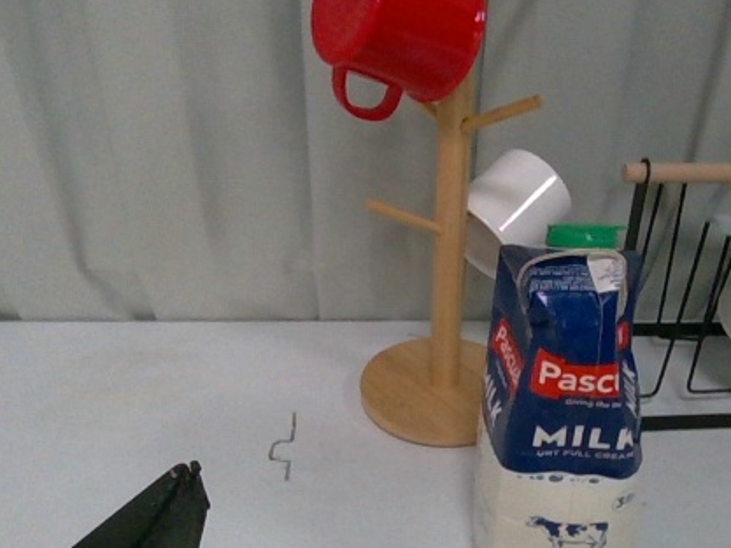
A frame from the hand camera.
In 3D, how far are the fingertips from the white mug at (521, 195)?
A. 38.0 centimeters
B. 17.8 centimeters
A
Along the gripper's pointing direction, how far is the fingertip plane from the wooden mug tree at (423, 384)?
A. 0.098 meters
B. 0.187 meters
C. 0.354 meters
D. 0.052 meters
C
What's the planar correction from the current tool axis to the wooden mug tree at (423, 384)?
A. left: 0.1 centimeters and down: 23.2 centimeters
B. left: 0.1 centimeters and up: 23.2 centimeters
A
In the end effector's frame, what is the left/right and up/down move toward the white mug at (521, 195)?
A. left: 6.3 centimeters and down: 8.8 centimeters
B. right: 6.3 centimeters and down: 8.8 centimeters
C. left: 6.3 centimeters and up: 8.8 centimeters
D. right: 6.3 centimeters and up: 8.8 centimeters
B
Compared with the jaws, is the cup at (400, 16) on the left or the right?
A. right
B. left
B
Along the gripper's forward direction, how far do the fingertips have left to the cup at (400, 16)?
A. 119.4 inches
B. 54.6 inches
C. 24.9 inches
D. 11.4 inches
D
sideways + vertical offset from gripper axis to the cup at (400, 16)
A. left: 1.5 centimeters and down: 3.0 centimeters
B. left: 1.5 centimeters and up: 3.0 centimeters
B
